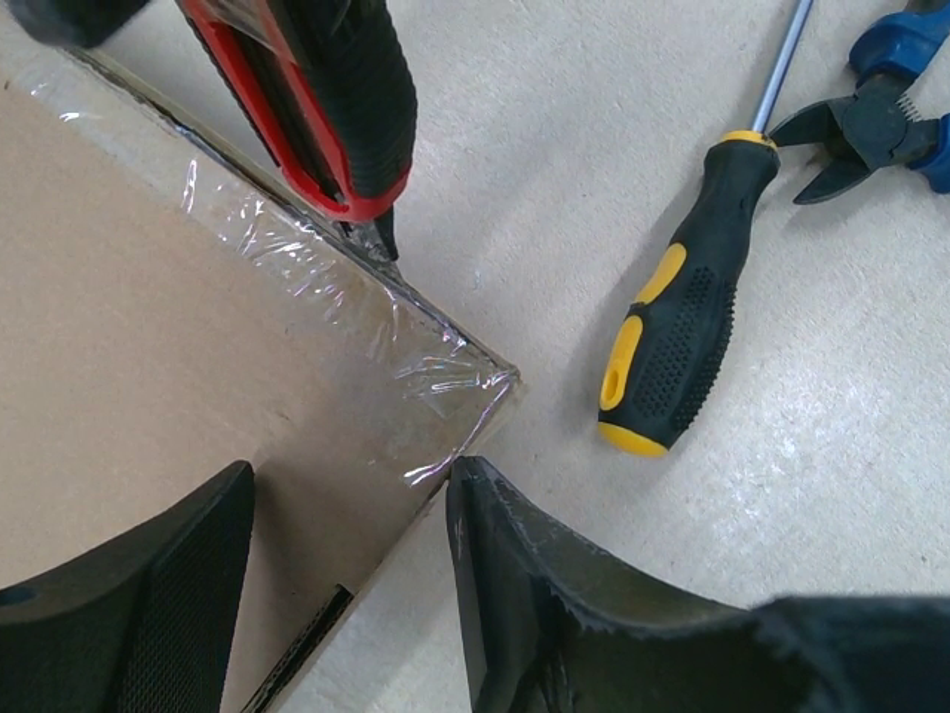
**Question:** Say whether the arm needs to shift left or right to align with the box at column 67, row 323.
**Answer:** left

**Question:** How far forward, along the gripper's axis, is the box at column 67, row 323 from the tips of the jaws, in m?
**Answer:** 0.034

